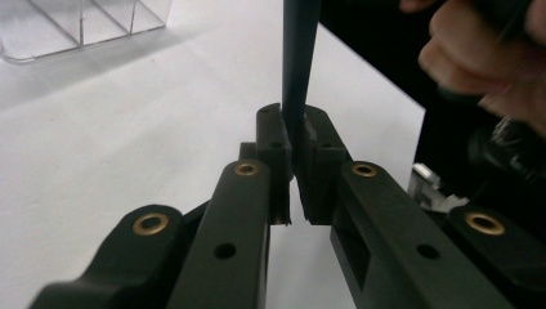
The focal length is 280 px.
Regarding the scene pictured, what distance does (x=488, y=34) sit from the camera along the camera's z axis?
13.7 cm

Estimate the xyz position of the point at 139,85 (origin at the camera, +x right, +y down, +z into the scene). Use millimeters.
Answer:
(-100, -52, 208)

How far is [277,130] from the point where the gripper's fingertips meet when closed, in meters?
0.010

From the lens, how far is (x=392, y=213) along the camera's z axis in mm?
64

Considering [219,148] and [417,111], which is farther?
[417,111]

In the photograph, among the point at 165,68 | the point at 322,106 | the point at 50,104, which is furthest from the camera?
the point at 322,106

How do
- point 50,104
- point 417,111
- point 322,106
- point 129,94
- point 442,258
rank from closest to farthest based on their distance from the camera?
point 442,258 → point 50,104 → point 129,94 → point 322,106 → point 417,111

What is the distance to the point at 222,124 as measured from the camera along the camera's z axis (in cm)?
22.6

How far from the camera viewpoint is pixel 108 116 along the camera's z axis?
0.598 ft

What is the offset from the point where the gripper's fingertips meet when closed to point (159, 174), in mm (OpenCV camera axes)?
(-77, 17, 68)

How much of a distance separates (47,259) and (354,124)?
11.51 inches

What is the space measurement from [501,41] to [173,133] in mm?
198

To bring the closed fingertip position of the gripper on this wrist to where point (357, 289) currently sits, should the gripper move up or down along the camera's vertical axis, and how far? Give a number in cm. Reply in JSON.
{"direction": "down", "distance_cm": 4.0}

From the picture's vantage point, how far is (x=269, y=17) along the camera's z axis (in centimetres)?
37.6

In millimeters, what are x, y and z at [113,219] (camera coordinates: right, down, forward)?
(-86, 35, 149)

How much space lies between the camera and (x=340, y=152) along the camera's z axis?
0.087 meters

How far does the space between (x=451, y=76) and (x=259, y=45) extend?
0.221 meters

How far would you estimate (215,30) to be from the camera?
298mm

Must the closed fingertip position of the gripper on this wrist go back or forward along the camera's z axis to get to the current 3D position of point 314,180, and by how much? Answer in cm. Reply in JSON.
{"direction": "back", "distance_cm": 1.8}

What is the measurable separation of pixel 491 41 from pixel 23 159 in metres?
0.246

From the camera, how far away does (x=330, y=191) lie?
0.091 meters

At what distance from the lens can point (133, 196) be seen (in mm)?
161

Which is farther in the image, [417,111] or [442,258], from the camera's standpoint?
[417,111]

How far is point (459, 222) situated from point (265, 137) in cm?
5.9

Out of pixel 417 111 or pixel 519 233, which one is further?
pixel 417 111

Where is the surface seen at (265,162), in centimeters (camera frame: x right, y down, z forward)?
(-0.2, 0.3, 8.8)
